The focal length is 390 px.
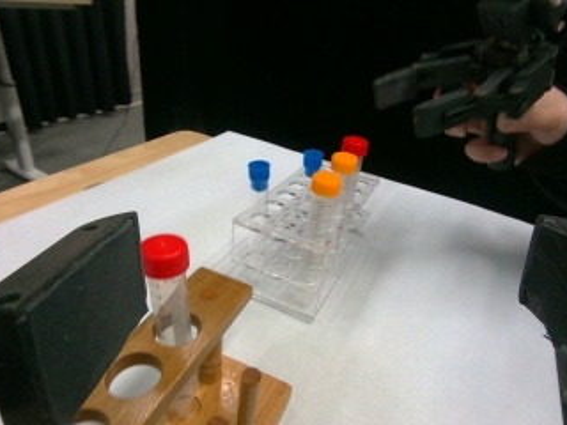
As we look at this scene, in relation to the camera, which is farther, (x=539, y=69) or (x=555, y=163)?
(x=555, y=163)

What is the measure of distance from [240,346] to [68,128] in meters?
2.344

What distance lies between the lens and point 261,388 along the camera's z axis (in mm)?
242

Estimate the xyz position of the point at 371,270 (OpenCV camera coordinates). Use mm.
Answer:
(88, 57, 381)

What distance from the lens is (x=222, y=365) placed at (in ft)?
0.831

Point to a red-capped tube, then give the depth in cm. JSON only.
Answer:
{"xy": [165, 287], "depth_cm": 16.6}

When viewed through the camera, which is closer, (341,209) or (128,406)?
(128,406)

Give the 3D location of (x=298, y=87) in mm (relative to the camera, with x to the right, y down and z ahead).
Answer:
(45, -367, 1130)

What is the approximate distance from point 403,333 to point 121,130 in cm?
229.7

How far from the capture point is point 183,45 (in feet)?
4.547

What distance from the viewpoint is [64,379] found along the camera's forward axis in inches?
2.45

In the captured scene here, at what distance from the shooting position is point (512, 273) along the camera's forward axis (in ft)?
1.309

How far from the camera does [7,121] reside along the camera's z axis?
61.44 inches

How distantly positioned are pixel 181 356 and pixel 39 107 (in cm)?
242.7

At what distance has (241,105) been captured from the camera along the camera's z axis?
51.86 inches

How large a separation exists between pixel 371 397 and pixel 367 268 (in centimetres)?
14.5

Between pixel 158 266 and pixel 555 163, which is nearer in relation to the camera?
pixel 158 266

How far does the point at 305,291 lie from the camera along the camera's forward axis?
0.306 meters
